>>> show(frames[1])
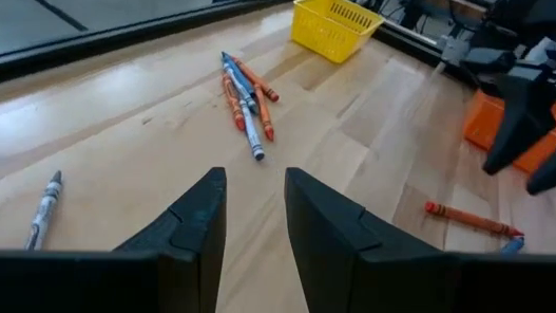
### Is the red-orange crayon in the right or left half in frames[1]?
Right

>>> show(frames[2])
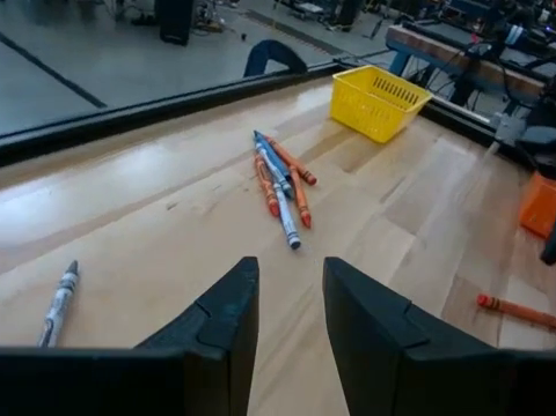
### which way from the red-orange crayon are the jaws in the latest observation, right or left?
Left

